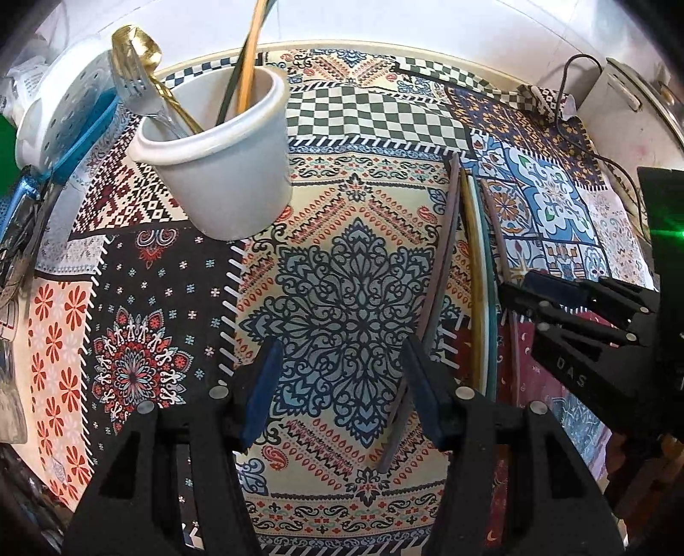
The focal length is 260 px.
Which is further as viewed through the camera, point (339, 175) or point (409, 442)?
point (339, 175)

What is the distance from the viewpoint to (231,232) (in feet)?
0.524

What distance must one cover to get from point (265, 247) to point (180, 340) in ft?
0.282

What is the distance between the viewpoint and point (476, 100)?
28.0 cm

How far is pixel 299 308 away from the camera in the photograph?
15.8cm

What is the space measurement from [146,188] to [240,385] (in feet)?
0.721

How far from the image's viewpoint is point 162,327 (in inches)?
5.72

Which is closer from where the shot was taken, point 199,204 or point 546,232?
point 199,204

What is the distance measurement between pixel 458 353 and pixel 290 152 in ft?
0.669

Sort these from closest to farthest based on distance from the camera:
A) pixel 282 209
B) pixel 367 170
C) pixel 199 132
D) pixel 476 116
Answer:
1. pixel 199 132
2. pixel 282 209
3. pixel 367 170
4. pixel 476 116

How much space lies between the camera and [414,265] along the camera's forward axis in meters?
0.174

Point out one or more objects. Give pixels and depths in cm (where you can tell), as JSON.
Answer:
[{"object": "glossy gold metal spoon", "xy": [140, 43]}, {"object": "printed patchwork cloth", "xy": [343, 299], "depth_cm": 16.1}, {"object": "smooth matt white plastic cup", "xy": [222, 158], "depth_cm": 10.2}]

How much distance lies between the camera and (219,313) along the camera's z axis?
152 millimetres

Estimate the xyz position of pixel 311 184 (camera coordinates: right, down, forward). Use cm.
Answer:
(-2.4, -7.0, 19.4)

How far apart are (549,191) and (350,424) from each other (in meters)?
0.308

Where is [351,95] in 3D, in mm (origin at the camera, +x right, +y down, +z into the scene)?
(10, -199, 240)

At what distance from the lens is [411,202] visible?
19.4cm

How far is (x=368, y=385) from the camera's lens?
0.469ft
